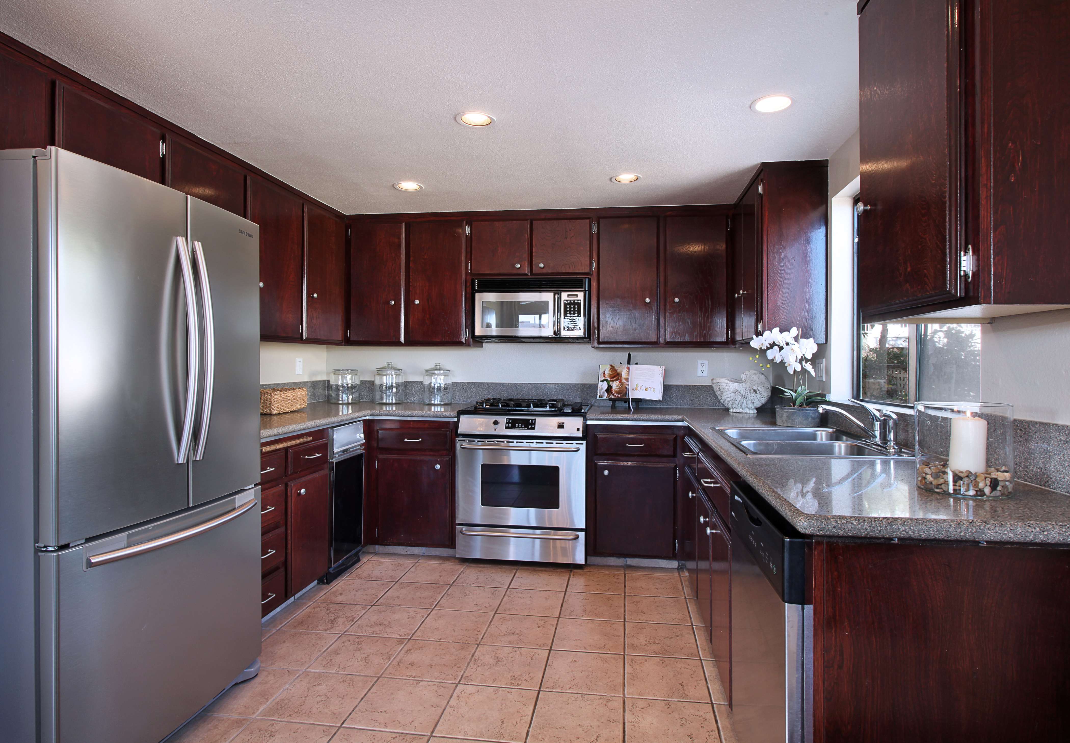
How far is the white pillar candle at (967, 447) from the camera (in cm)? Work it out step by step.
Endpoints: (967, 414), (967, 470)
True span ~ 12.8 cm
Span in pixels = 470 - 414 = 56 px
Focal length ~ 570 px
Distance = focal length * true span / span in pixels = 570 * 12.8 / 56 = 130.3 cm
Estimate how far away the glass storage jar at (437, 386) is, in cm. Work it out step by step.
Endpoints: (436, 362), (436, 404)
True span ~ 29.8 cm
Span in pixels = 404 - 362 = 42 px
Distance = focal length * true span / span in pixels = 570 * 29.8 / 42 = 404.4 cm
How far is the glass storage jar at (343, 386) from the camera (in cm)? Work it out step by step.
Endpoints: (343, 369), (343, 403)
True span ~ 24.2 cm
Span in pixels = 403 - 369 = 34 px
Distance = focal length * true span / span in pixels = 570 * 24.2 / 34 = 405.7 cm
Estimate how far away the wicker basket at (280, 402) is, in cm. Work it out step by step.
Endpoints: (260, 401), (307, 400)
True span ~ 26.0 cm
Span in pixels = sqrt((307 - 260)**2 + (401 - 400)**2) = 47 px
Distance = focal length * true span / span in pixels = 570 * 26.0 / 47 = 315.3 cm
